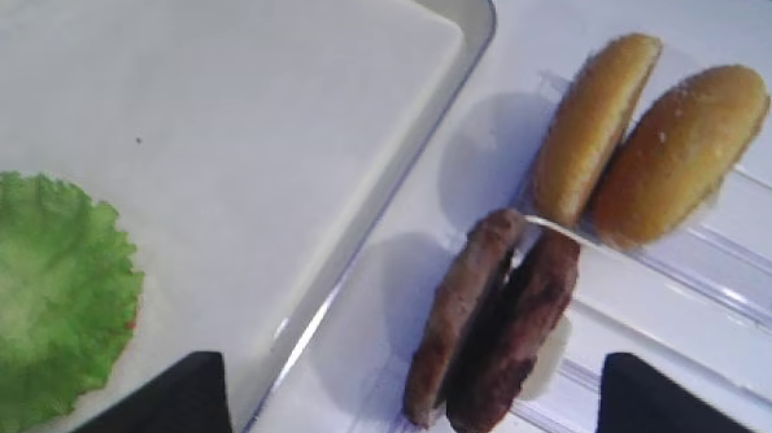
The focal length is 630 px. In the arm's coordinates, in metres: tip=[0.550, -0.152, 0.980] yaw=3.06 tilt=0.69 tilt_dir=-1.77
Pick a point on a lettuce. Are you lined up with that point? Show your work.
Lettuce: pixel (70, 283)
Going straight down, the gripper lands at: (377, 424)
Gap right in the picture ≈ -0.131 m
Gap up in the picture ≈ 0.055 m
Picture right, in the arm's axes = (cos(yaw), sin(yaw)) = (cos(3.06), sin(3.06)) = (-0.997, 0.082)
Picture up, in the arm's axes = (-sin(yaw), cos(yaw)) = (-0.082, -0.997)
Move = gap right × picture right + gap up × picture up = -0.131 × (-0.997, 0.082) + 0.055 × (-0.082, -0.997) = (0.126, -0.066) m
Goal = tip + move = (0.550, -0.152) + (0.126, -0.066) = (0.676, -0.218) m
Length of the move = √(0.126² + (-0.066)²) = 0.142 m
Lined up (within 0.02 m)? 0.142 ≥ 0.02, so no
